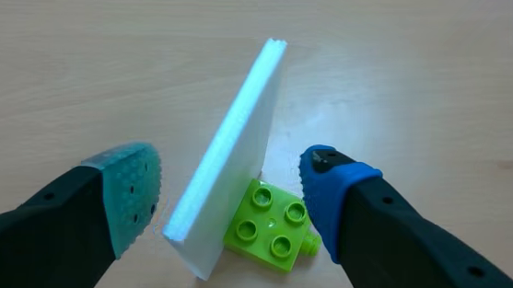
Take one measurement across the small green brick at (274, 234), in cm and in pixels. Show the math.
Physical size ≈ 3.3 cm
Endpoints: (262, 262), (292, 193)
Apparent size = √((292 - 262)² + (262 - 193)²) = 75 px
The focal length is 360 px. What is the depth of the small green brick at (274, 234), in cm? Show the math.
Distance from the camera = focal length · physical size / apparent size = 360 · 3.3 / 75 = 15.8 cm
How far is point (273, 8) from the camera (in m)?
0.243
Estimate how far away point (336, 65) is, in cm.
22.4
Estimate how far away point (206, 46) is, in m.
0.227
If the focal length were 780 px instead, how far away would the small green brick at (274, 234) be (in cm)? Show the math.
Distance from the camera = focal length · physical size / apparent size = 780 · 3.3 / 75 = 34.3 cm
